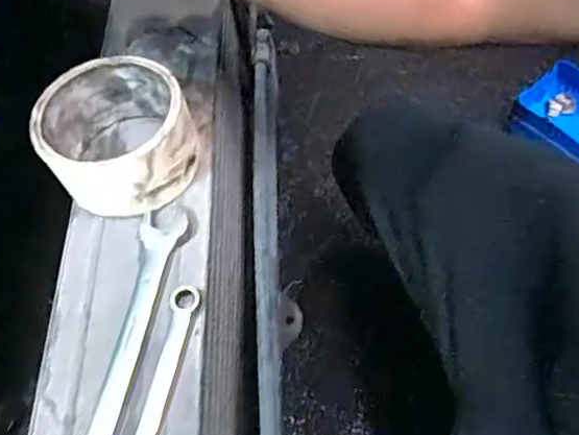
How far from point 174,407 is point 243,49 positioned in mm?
301

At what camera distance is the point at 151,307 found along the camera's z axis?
34.5cm

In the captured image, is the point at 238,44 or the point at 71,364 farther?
the point at 238,44

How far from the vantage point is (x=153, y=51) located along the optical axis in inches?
18.19

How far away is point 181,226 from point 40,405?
124 millimetres

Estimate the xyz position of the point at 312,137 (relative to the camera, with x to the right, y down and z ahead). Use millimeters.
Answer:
(42, -145, 1074)

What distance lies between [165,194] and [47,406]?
138mm

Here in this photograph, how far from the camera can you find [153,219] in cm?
37.0

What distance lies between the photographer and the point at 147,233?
36.5cm

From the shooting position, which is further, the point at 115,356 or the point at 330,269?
the point at 330,269

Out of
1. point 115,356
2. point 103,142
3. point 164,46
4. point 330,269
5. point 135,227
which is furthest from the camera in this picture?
point 330,269

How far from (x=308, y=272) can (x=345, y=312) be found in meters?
0.10

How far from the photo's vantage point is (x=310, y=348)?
865mm

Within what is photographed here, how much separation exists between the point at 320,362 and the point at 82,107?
56.7 cm

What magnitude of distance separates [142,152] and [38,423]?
0.16m

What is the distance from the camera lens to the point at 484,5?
34.5 cm

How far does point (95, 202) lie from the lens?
1.224ft

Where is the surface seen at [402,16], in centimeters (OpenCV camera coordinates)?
(6.8, -12.2, 35.9)

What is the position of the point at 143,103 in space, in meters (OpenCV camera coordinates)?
(-0.099, -0.077, 0.413)

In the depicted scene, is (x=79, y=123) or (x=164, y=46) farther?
(x=164, y=46)

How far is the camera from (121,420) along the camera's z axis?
311mm

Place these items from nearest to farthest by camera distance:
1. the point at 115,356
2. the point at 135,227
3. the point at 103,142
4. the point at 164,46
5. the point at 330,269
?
the point at 115,356 < the point at 135,227 < the point at 103,142 < the point at 164,46 < the point at 330,269

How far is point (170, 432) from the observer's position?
0.31 m
